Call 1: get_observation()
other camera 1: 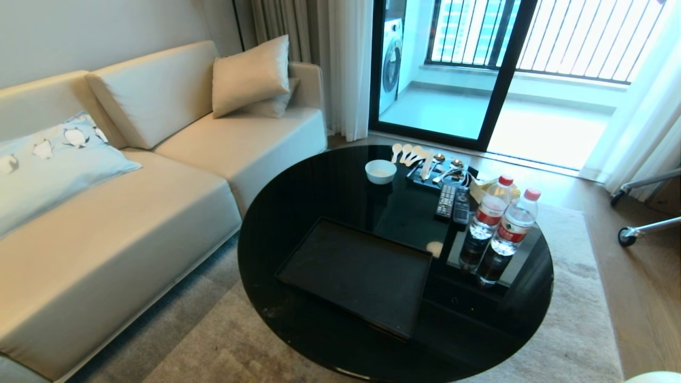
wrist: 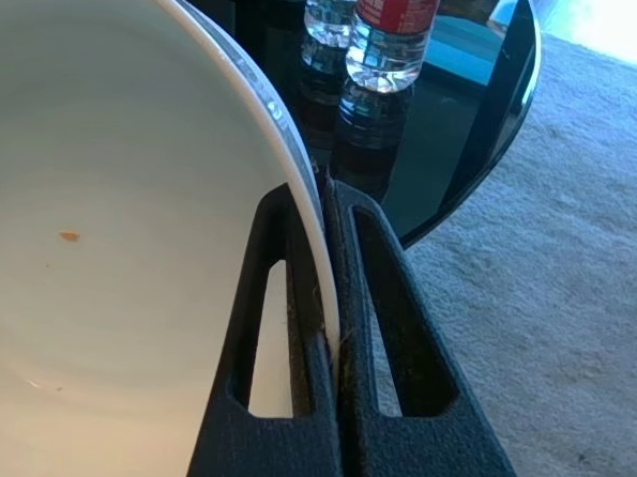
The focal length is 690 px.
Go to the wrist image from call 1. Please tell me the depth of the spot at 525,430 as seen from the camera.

About 89.4 cm from the camera.

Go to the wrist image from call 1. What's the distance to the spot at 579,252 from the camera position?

Depth: 109.8 cm.

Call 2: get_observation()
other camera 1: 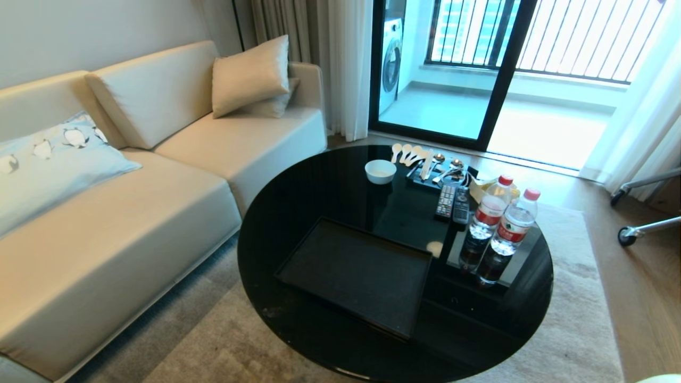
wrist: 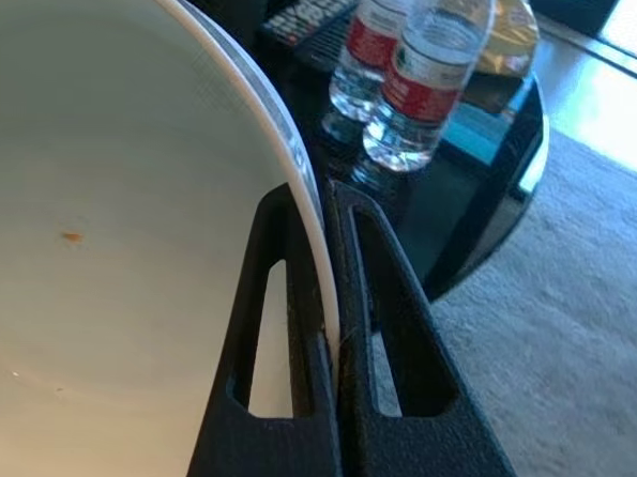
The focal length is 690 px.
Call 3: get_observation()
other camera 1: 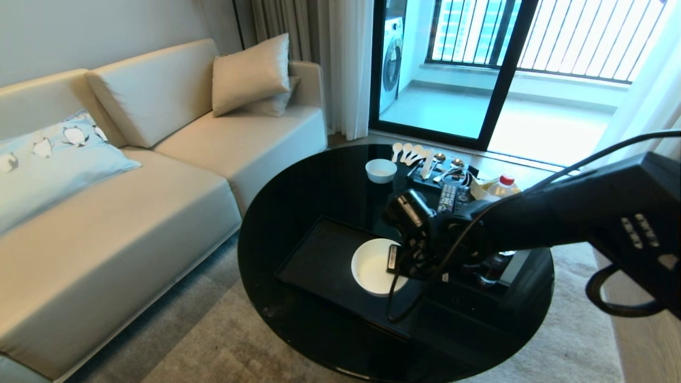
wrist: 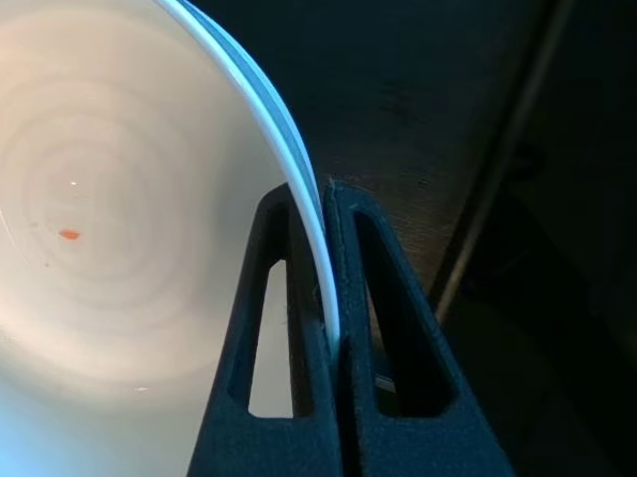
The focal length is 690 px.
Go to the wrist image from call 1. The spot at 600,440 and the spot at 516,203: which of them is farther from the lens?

The spot at 516,203 is further away.

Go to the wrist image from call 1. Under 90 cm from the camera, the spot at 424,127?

yes

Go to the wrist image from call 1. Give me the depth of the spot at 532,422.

90.3 cm.

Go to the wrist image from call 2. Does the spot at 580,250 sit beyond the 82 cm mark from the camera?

yes

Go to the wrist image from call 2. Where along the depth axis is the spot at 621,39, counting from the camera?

190.6 cm or so.

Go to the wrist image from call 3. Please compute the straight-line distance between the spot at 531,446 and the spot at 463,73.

roughly 13.8 cm

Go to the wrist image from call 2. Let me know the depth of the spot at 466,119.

About 72.7 cm.

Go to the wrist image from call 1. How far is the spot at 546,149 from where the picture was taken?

124.9 cm from the camera.

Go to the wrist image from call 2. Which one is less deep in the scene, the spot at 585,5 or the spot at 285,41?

Looks like the spot at 285,41.

